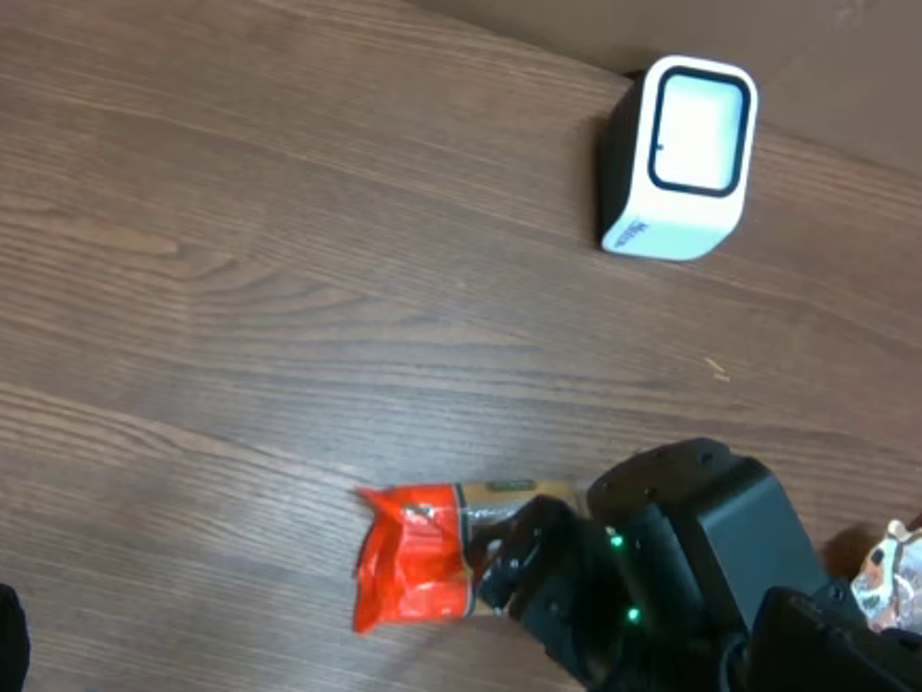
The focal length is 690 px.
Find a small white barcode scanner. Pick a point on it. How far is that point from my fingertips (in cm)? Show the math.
Where the fingertips would meet: at (371, 626), depth ≈ 9.5 cm
Small white barcode scanner: at (673, 155), depth ≈ 47.7 cm
Ahead = object depth - fingertip depth = 47.7 - 9.5 = 38.2 cm
Right of the fingertips ≈ 20.7 cm
Down from the fingertips ≈ -19.2 cm
Straight-line distance = sqrt(ahead^2 + right^2 + down^2) = sqrt(38.2^2 + 20.7^2 + (-19.2)^2) = 47.5 cm
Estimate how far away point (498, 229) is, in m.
0.517
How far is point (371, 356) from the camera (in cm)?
47.6
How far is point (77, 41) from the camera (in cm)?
48.6
